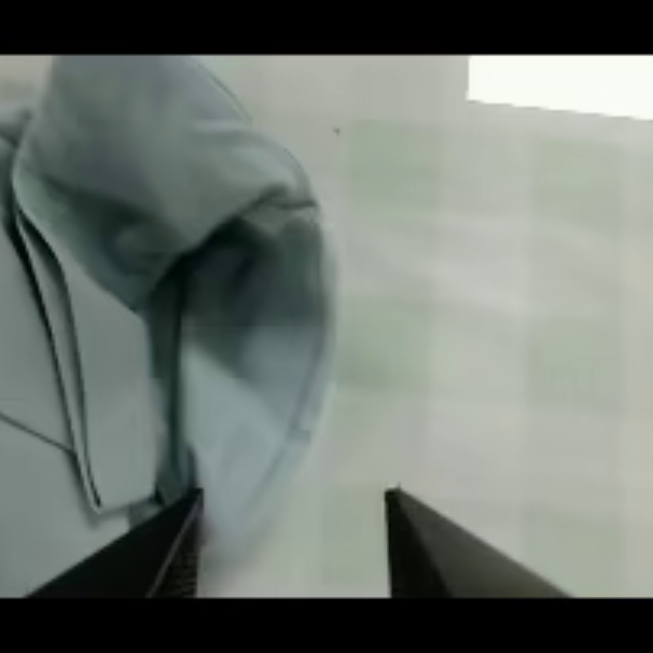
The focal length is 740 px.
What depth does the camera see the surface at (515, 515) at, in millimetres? About 313mm.
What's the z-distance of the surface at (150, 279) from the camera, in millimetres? It's about 312mm away.
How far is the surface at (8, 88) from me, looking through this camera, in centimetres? Roughly 34cm from the viewpoint.
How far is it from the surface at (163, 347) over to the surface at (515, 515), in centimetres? My estimate is 17cm.
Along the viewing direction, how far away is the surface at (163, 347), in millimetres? 312mm, roughly.
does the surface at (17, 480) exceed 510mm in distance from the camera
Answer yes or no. no
